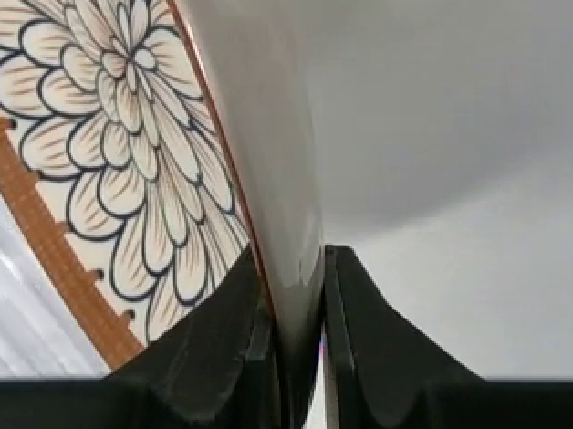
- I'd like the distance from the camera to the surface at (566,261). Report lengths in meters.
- about 0.266 meters
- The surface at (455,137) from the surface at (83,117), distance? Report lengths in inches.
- about 5.2 inches
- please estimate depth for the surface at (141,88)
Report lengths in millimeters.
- about 211 millimeters
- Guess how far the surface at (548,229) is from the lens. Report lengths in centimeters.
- about 26.4 centimeters
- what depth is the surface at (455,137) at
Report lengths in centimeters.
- about 26.5 centimeters
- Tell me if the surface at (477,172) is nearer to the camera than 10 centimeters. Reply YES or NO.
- NO
